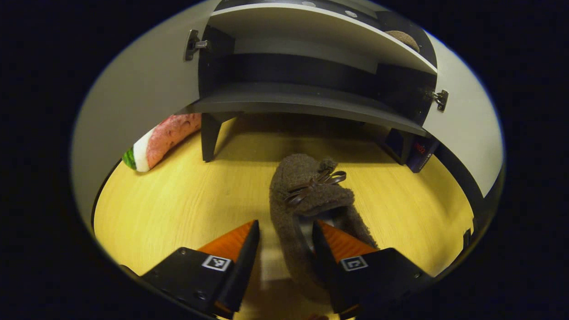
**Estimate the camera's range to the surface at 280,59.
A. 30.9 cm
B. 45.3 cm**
A

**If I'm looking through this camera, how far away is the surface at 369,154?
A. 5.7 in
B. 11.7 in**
B

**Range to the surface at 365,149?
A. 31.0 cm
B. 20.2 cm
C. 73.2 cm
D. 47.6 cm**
A

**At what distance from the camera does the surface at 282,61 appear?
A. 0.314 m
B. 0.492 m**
A

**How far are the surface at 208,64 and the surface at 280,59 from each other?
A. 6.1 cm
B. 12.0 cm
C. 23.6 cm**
C

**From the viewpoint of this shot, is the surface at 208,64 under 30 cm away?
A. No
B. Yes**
B

